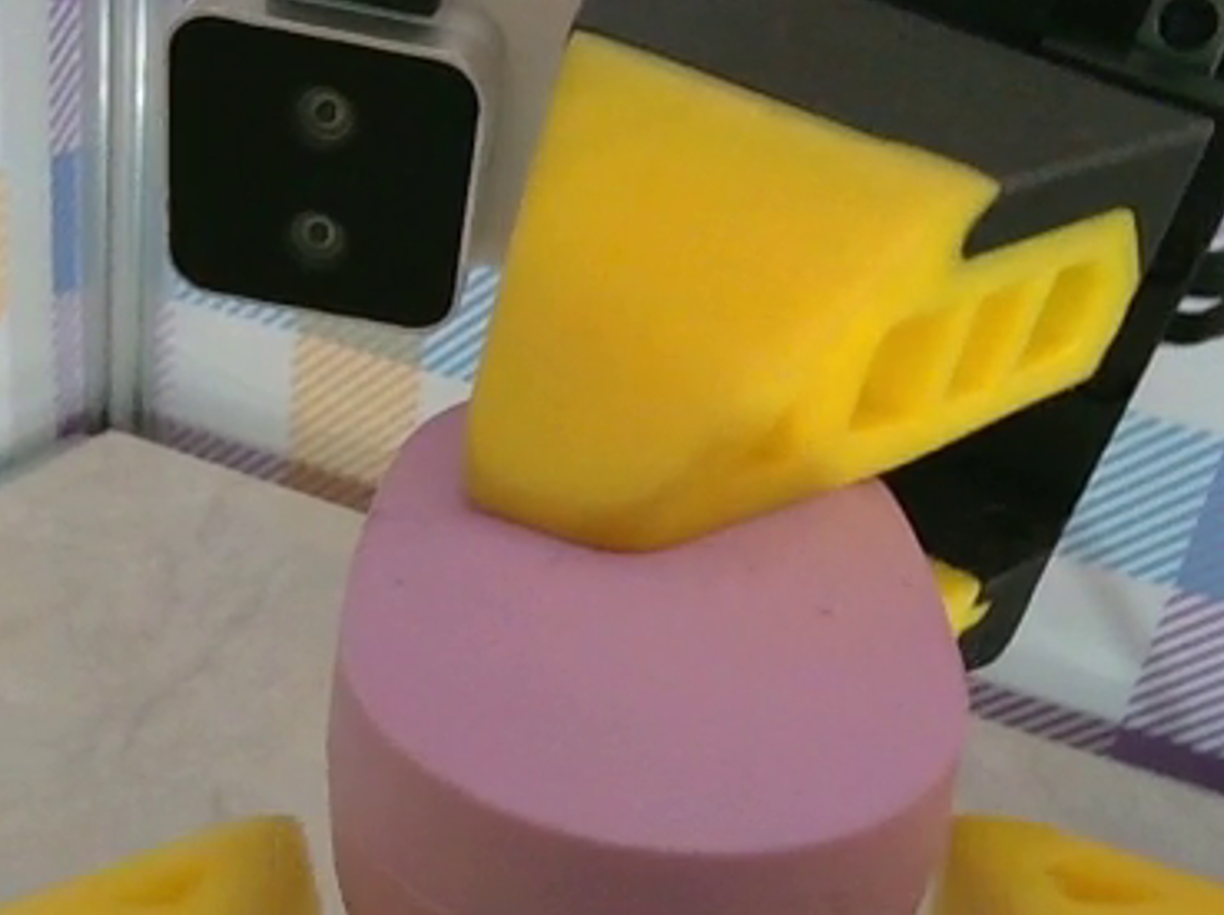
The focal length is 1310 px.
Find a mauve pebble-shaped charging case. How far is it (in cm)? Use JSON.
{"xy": [645, 780], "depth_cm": 6.8}
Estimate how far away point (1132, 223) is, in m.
0.110
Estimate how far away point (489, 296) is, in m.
0.763
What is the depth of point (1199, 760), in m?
0.702
